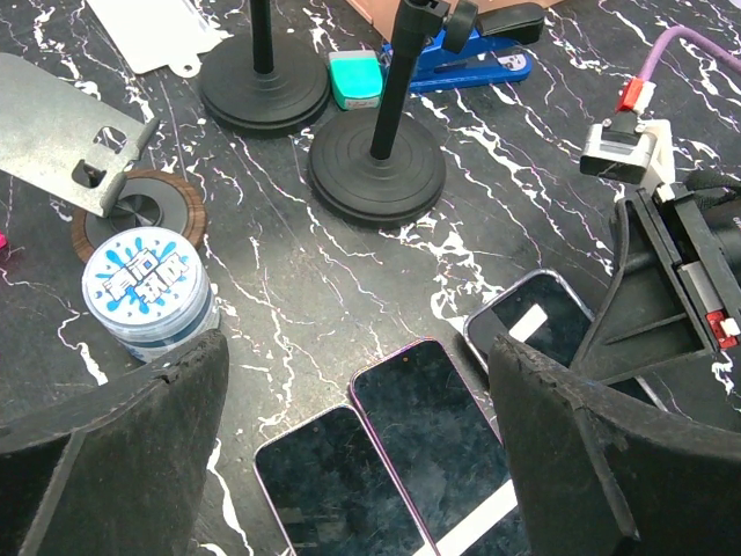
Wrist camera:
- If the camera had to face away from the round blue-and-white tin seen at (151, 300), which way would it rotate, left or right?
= right
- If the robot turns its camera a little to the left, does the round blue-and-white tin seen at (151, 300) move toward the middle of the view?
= yes
